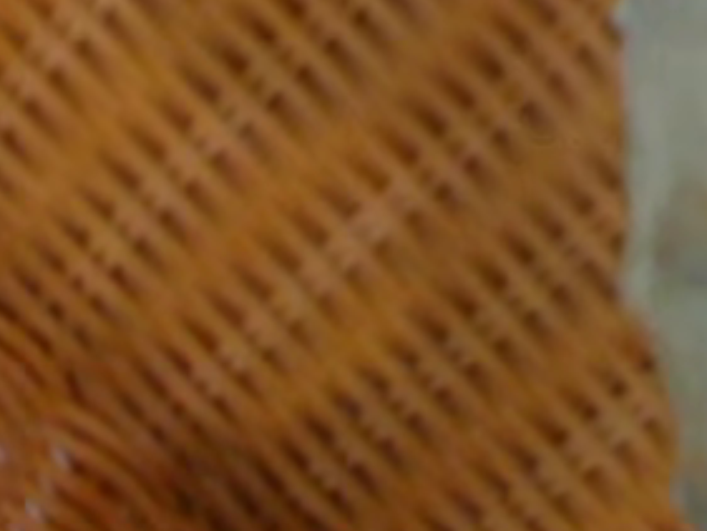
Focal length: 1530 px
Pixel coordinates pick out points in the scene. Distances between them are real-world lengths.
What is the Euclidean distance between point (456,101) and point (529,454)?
It's about 5.3 centimetres.
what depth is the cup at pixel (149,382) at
I'd need a view that shows the cup, and this one doesn't.
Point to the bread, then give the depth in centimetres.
I can't spot any bread.
